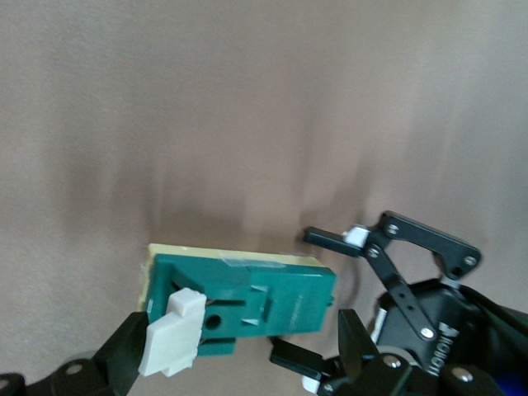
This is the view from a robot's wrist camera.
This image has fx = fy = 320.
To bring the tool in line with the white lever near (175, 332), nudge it left.
